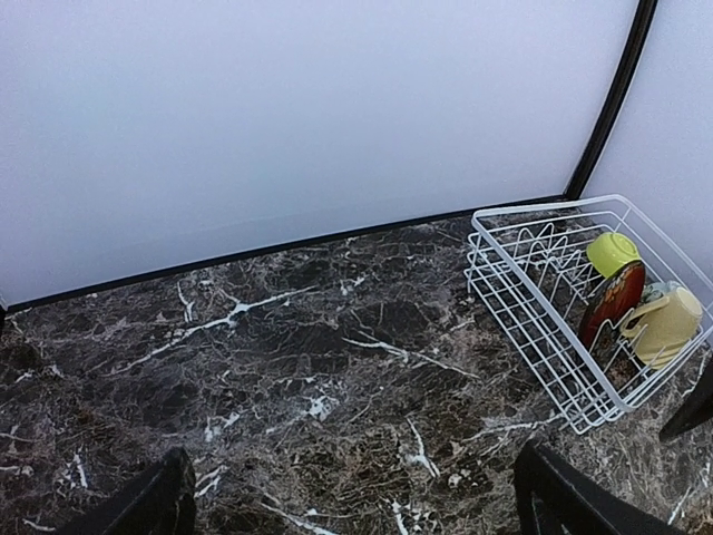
Input: Guess how far the surface at x=506, y=509 is from the lens. Reply in plain English.
Output: About 12.2 inches.
Input: Would you say the surface at x=174, y=272 or the surface at x=331, y=75 is farther from the camera? Reply in plain English.
Output: That would be the surface at x=174, y=272.
Input: What's the distance to the surface at x=320, y=357 from the camera position? Reply in plain English.
Output: 16.8 inches from the camera.
Input: please estimate depth for the surface at x=606, y=358
Reply in plain English.
Output: Somewhere near 18.0 inches.
Input: What's the z-distance of the surface at x=210, y=78 from the camera? Reply in plain English.
Output: Estimated at 14.7 inches.
Input: How far away from the viewer does the surface at x=332, y=79 sit? Reply in plain English.
Output: Approximately 17.2 inches.
Input: Judging from the image, how far is the surface at x=606, y=358 from the surface at x=174, y=272? Reply in plain English.
Output: Around 25.3 inches.
